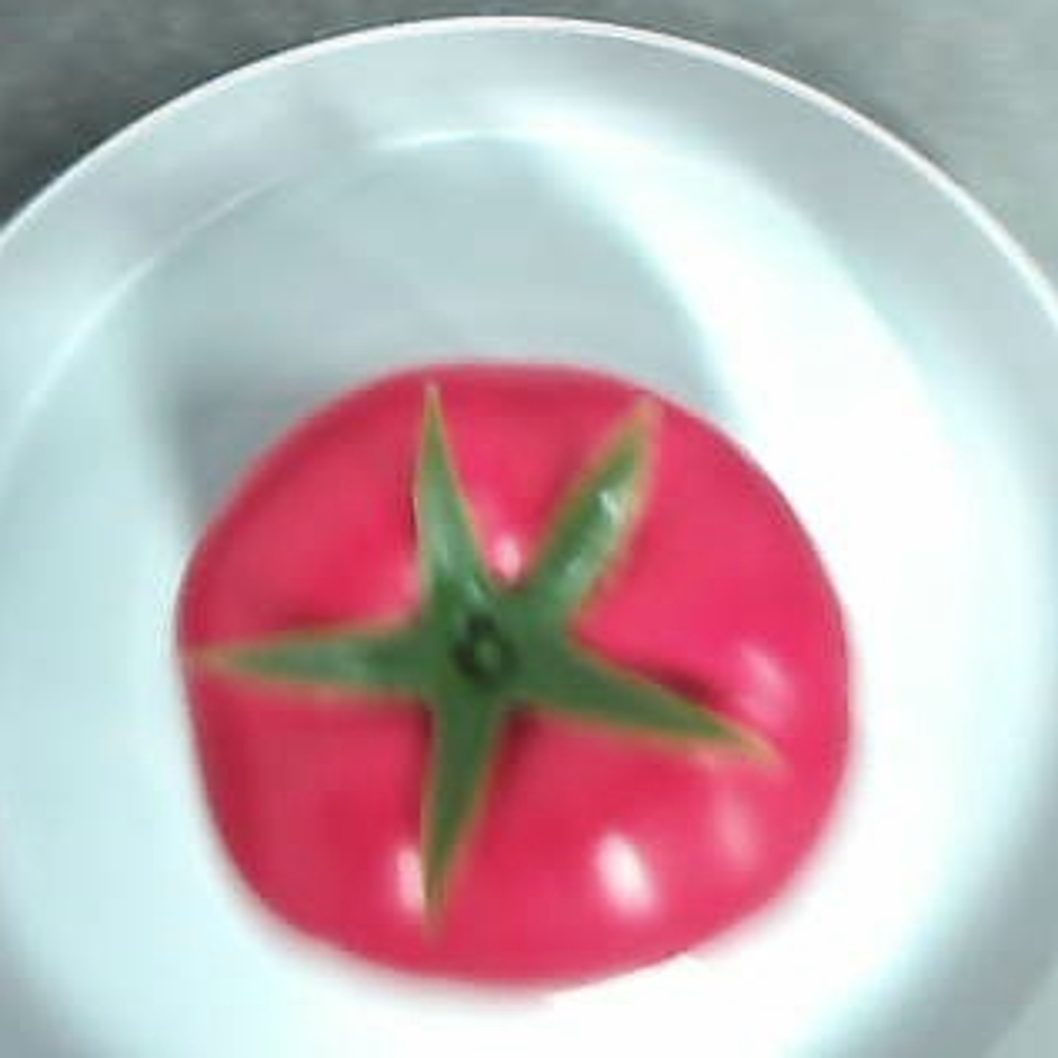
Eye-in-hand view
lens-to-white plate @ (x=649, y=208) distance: 218 millimetres
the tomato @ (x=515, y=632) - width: 77 millimetres
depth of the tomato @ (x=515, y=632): 162 millimetres
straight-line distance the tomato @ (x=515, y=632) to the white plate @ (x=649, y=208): 79 millimetres
